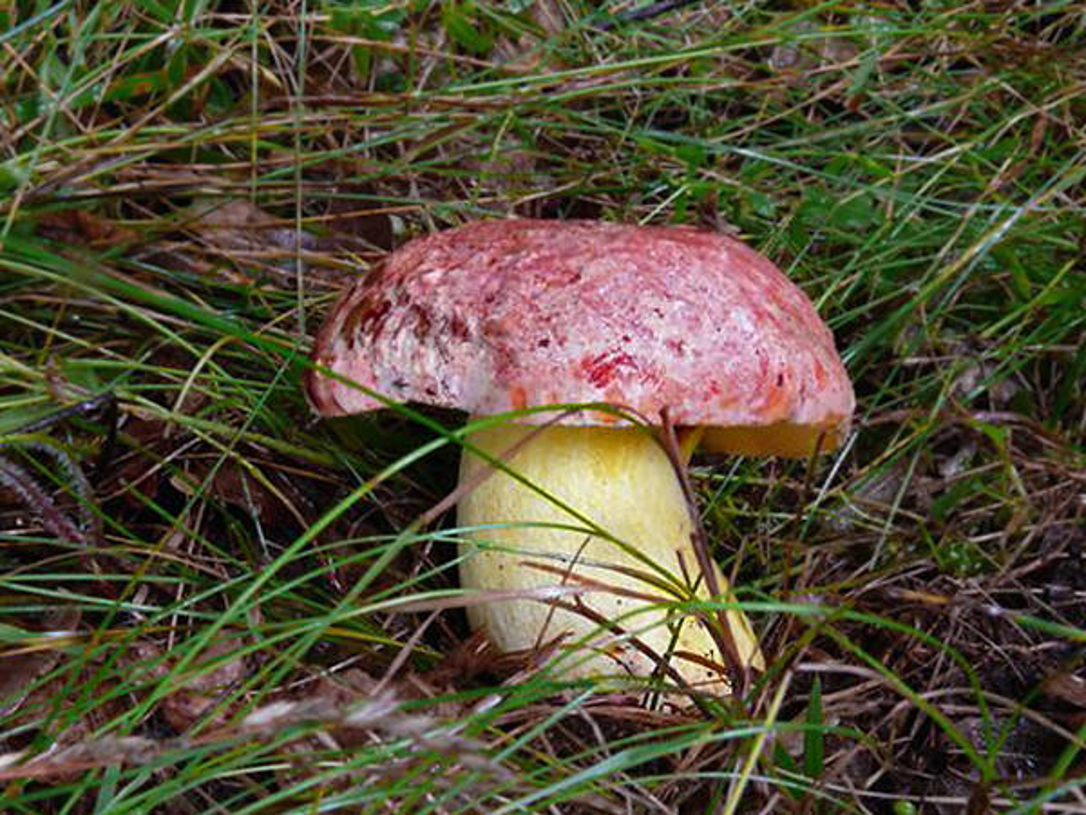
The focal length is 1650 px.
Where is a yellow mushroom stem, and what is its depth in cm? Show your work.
Pixel: (589, 558)
Edges: (473, 439), (730, 689)
Size in pixels = sqrt((730 - 473)^2 + (689 - 439)^2) = 359 px
Actual size ≈ 8.6 cm
Depth = focal length * actual size / size in pixels = 1650 * 8.6 / 359 = 39.5 cm
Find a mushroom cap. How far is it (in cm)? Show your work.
Pixel: (589, 334)
Edges: (333, 312), (838, 361)
Size in pixels = sqrt((838 - 333)^2 + (361 - 312)^2) = 507 px
Actual size ≈ 11.3 cm
Depth = focal length * actual size / size in pixels = 1650 * 11.3 / 507 = 36.8 cm
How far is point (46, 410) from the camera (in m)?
0.421
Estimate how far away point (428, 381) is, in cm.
36.8
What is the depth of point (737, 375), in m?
0.363
